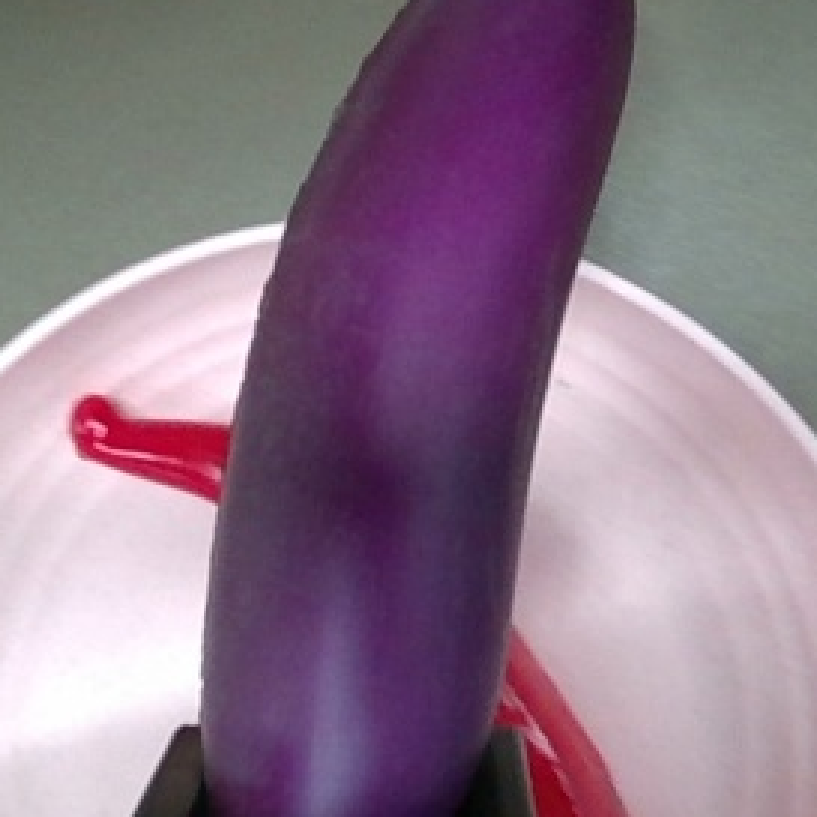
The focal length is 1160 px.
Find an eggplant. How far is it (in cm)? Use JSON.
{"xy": [444, 207], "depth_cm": 14.0}
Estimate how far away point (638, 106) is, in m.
0.23
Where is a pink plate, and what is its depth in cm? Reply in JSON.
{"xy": [716, 612], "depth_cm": 21.5}
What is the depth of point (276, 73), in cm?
23.3
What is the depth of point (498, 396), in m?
0.14
